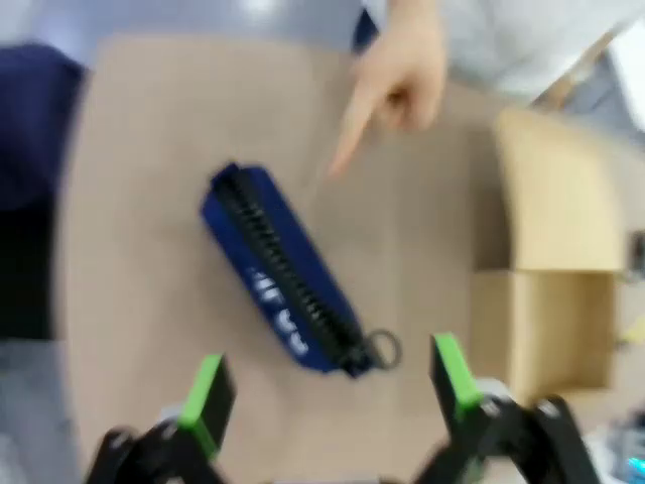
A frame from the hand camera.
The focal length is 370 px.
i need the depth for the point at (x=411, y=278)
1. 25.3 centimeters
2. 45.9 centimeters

2

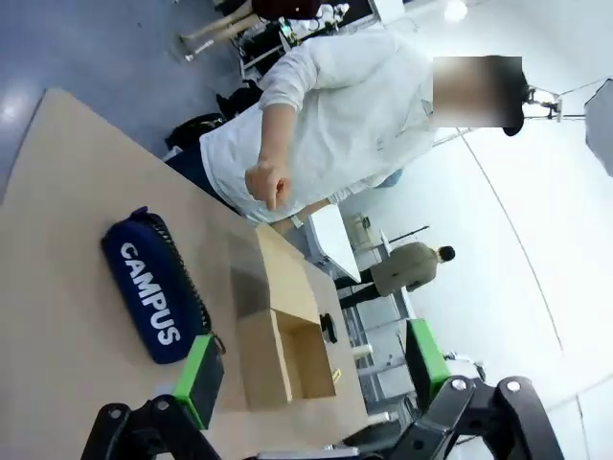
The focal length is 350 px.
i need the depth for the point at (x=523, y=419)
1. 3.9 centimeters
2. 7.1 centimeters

2

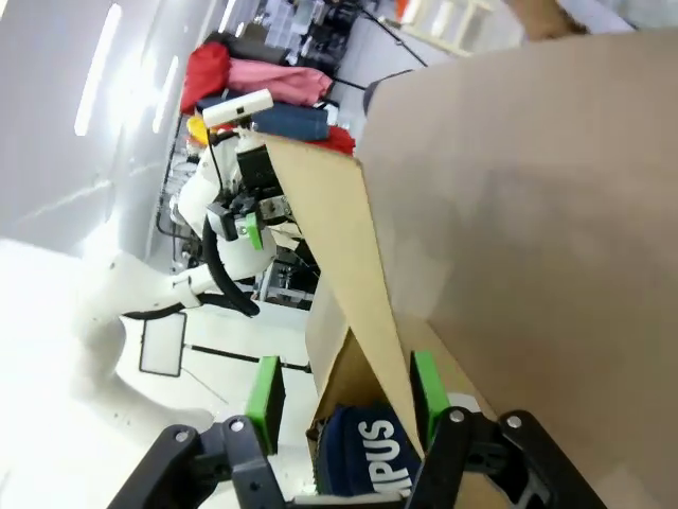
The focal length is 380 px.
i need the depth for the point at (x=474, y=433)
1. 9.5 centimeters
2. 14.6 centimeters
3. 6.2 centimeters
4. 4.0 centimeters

1

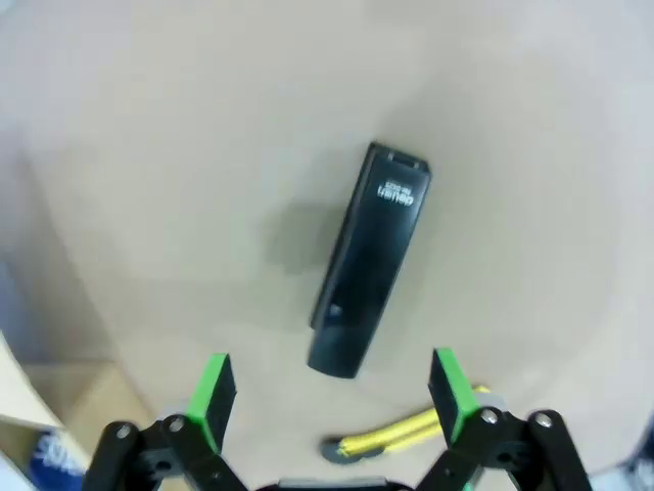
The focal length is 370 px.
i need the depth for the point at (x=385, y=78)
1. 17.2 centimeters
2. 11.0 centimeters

1

